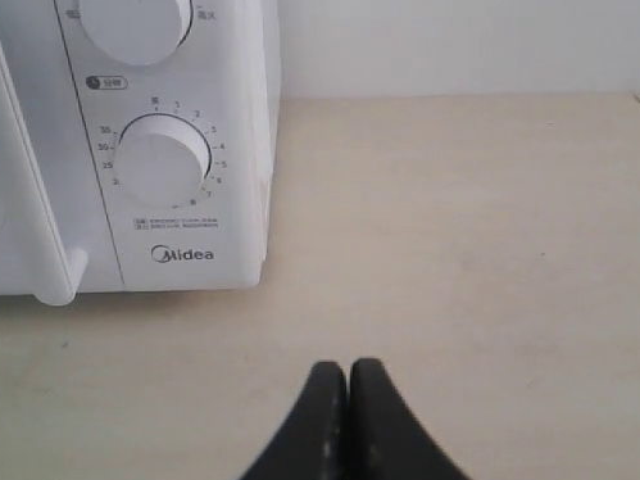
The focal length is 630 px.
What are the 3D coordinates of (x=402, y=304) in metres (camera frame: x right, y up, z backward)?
(0.052, -0.041, -0.402)

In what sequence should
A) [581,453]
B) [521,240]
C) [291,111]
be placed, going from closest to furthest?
[581,453]
[521,240]
[291,111]

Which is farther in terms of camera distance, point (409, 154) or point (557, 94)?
point (557, 94)

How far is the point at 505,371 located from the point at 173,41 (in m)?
0.244

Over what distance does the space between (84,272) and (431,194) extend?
272mm

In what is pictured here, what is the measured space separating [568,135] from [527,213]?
15.7 centimetres

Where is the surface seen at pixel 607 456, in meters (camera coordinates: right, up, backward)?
(0.140, -0.106, -0.306)

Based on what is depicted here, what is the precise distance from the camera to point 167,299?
1.344 feet

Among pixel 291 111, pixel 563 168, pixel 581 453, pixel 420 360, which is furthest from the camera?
pixel 291 111

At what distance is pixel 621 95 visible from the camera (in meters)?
0.675

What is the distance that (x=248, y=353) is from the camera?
14.52 inches

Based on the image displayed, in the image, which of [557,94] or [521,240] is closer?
[521,240]

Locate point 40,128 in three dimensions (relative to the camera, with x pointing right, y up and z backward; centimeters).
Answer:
(-13.9, 5.5, -32.4)

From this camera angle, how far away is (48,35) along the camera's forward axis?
0.970 ft

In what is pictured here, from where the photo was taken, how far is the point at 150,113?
320 millimetres

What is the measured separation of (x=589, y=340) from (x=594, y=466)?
90 millimetres

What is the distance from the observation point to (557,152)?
57.0 cm

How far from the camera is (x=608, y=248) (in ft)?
1.464

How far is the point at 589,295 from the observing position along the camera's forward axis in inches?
15.90

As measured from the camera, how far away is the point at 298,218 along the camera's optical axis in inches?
19.13

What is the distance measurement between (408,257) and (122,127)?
21.1cm
